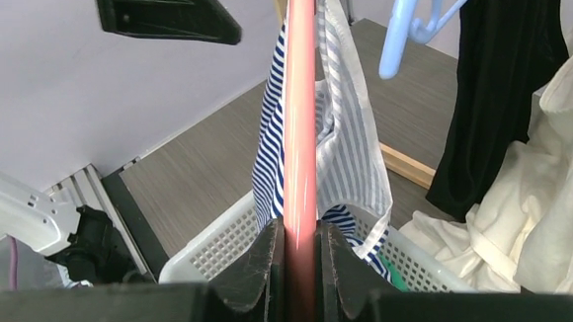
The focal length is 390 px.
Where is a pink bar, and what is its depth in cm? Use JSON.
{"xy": [299, 160], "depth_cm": 13.8}
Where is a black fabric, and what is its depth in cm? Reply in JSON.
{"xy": [513, 48], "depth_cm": 32.7}
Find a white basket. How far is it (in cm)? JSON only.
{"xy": [227, 238], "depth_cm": 55.5}
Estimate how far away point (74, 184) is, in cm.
81.2
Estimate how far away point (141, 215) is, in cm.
72.6
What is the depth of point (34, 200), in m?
0.48
